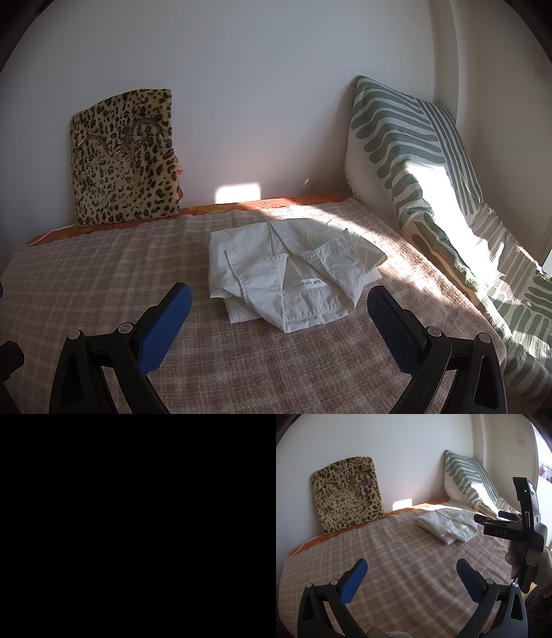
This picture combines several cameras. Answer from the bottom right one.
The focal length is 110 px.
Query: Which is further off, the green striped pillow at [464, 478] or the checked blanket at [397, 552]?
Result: green striped pillow
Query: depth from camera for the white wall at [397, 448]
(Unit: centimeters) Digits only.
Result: 50.4
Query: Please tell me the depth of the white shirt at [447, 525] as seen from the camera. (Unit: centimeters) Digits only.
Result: 36.1
